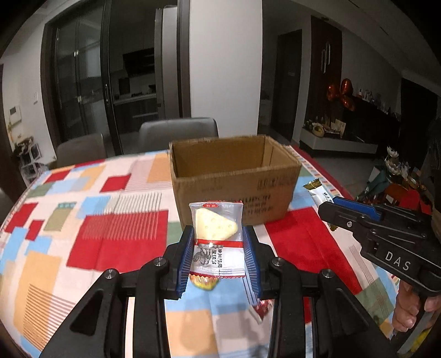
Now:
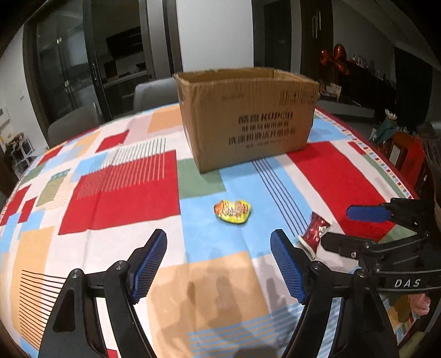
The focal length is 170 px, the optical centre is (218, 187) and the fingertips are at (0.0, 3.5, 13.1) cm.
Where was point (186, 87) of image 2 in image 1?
[172, 178]
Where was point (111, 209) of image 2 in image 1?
[112, 259]
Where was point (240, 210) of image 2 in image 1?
[209, 279]
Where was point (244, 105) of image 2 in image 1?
[222, 193]
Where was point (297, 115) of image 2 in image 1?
[275, 196]
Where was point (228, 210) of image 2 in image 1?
[200, 279]
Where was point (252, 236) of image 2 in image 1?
[216, 300]
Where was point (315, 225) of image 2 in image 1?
[266, 300]
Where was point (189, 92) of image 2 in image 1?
[174, 185]
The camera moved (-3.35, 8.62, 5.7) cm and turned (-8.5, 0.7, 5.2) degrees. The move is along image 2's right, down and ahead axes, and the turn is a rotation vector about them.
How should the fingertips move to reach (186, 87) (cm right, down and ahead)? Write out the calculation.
Match in image 1: (172, 178)
Lens distortion: too large to triangulate
Estimated depth ≈ 19.1 cm
Right of the camera ≈ -4.2 cm
Down from the camera ≈ -13.0 cm
Offset = (right, down, depth) - fingertips = (-4.2, -13.0, 19.1) - (0.0, 3.5, 13.1) = (-4.2, -16.5, 6.0) cm
Between the fingers? no
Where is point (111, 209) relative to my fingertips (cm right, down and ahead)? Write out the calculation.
Match in image 1: (112, 259)
Lens distortion: too large to triangulate
Estimated depth ≈ 23.9 cm
Right of the camera ≈ -17.6 cm
Down from the camera ≈ 3.8 cm
Offset = (right, down, depth) - fingertips = (-17.6, 3.8, 23.9) - (0.0, 3.5, 13.1) = (-17.6, 0.3, 10.8) cm
Between the fingers? no
